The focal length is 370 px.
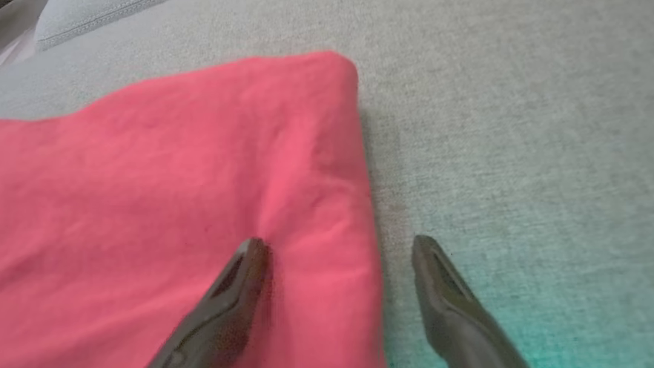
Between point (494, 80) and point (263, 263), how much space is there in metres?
0.106

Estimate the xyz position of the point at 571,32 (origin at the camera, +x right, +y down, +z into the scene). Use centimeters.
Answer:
(9.4, -5.8, 14.3)

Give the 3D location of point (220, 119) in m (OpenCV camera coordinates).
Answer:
(-0.034, -0.020, 0.119)

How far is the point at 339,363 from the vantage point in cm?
7.9

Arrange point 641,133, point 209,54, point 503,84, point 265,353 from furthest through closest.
point 209,54 > point 503,84 > point 641,133 > point 265,353

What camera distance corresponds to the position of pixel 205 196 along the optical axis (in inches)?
4.32

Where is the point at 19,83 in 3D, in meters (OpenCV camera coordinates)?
(-0.233, -0.076, 0.282)

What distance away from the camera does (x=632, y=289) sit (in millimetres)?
85

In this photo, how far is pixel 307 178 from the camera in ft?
0.337

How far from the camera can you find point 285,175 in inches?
4.17

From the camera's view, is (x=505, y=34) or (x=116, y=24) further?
(x=116, y=24)

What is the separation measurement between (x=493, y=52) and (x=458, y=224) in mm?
78

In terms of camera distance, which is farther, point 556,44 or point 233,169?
point 556,44

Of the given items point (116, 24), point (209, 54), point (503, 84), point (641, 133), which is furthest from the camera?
point (116, 24)

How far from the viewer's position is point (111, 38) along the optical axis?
280 millimetres

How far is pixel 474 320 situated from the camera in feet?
0.240

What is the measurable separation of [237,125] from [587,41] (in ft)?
0.430

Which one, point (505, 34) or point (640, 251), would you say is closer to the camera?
point (640, 251)

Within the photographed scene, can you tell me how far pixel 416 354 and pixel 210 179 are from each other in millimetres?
76

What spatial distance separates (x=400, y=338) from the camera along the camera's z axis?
9.3cm

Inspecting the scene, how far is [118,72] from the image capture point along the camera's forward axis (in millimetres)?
229

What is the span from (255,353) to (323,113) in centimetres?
7.0

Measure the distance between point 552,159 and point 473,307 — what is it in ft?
0.200
